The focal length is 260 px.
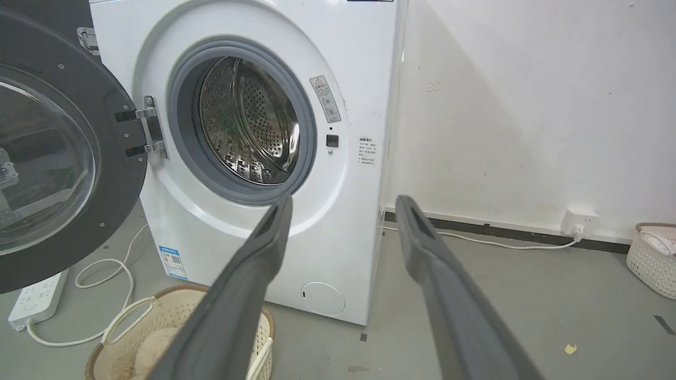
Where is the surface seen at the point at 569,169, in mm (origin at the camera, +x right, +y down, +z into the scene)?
(764, -59, 831)

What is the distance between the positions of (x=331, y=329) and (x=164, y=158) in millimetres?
574

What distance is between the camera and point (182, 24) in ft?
1.499

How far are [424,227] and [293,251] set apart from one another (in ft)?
1.694

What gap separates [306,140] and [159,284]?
66.5cm

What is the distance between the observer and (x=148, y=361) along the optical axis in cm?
45.5

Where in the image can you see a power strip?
(37, 295)

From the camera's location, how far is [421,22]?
0.775m

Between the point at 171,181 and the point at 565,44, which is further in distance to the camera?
the point at 565,44

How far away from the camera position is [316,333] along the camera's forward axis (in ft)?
2.081

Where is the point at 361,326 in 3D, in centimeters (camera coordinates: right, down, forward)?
(6.1, 35.3, 65.4)

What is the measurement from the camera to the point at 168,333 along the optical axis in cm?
48.3

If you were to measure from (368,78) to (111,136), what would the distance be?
49.5 cm

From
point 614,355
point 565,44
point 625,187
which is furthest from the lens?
point 625,187

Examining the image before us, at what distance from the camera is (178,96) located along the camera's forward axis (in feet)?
1.710

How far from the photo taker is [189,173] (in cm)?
59.4

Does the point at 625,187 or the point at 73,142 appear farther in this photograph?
the point at 625,187

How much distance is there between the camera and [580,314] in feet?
2.200
